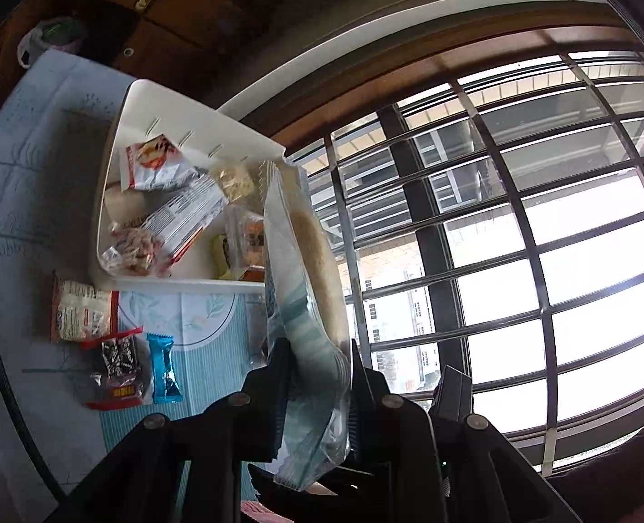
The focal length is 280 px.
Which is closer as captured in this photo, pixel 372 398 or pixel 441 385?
pixel 372 398

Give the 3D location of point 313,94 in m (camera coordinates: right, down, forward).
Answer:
(-0.018, -0.455, 0.665)

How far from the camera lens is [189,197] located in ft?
1.039

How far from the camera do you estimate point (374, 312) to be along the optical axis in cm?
60.8

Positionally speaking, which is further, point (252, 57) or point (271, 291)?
point (252, 57)

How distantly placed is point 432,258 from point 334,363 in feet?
1.712

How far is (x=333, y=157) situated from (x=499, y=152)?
0.425 m

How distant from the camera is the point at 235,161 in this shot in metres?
0.457

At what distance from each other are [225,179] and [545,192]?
605 mm

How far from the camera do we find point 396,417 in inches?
2.72

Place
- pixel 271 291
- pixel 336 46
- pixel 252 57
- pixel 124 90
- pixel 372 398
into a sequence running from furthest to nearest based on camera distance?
pixel 252 57, pixel 336 46, pixel 124 90, pixel 271 291, pixel 372 398

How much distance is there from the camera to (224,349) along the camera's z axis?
0.360 meters

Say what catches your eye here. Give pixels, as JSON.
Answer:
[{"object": "bread bag", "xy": [307, 278]}]

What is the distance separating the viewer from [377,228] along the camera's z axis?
0.649m

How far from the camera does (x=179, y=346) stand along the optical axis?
0.992 ft

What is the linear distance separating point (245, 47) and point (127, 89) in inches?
25.11

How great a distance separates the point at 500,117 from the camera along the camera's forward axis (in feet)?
1.609

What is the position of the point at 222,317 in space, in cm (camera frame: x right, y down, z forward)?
(-14.0, 7.8, 37.2)
